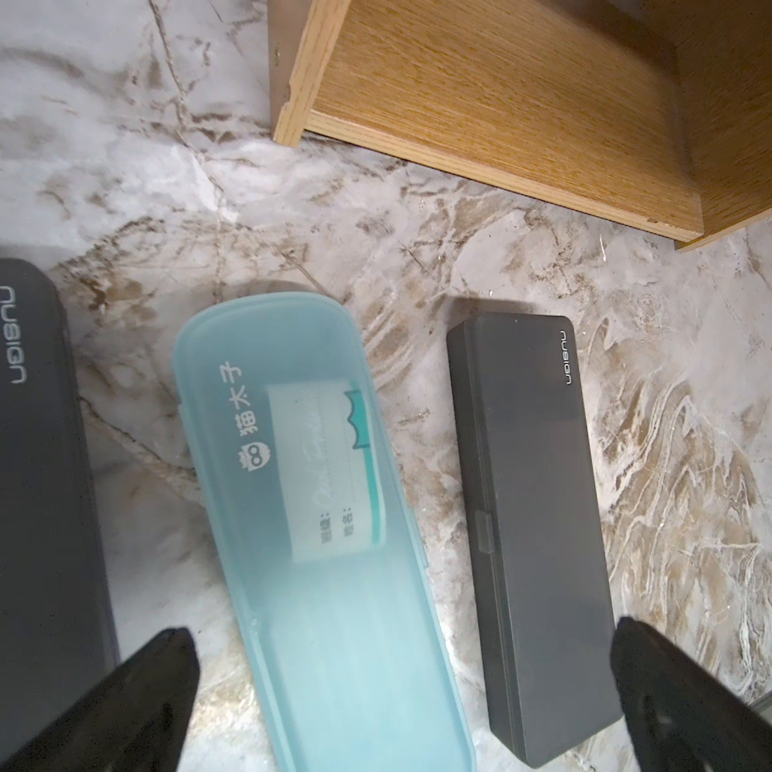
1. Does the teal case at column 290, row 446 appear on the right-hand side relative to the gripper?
No
